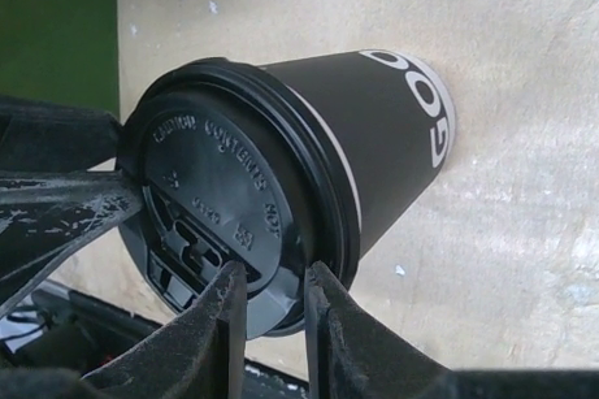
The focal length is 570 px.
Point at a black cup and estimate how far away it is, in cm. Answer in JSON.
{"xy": [283, 155], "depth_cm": 14.5}
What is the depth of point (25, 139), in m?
0.174
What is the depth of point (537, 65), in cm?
20.5
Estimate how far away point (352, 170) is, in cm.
15.4
